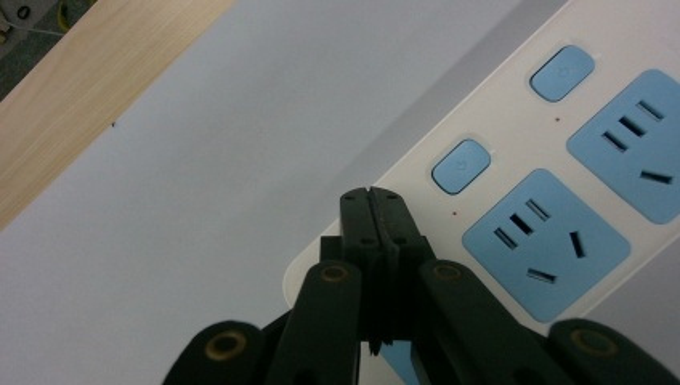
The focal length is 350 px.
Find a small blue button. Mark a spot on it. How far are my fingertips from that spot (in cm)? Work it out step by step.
Where the fingertips would meet: pixel (369, 215), depth ≈ 11.4 cm
Small blue button: pixel (461, 166), depth ≈ 11.1 cm
Forward = object depth − fingertip depth = 11.1 − 11.4 = -0.3 cm
Right of the fingertips ≈ 2.9 cm
Down from the fingertips ≈ -1.6 cm
Distance = √(forward² + right² + down²) = √((-0.3)² + 2.9² + (-1.6)²) = 3.3 cm
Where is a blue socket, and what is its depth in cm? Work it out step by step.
Position in the image: (544, 243)
Edges: (503, 286), (586, 205)
Size in pixels = √((586 − 503)² + (286 − 205)²) = 116 px
Actual size ≈ 3.4 cm
Distance = focal length × actual size ÷ size in pixels = 350 × 3.4 ÷ 116 = 10.3 cm
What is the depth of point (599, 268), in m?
0.099
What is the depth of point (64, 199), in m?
0.186
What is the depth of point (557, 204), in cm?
10.3
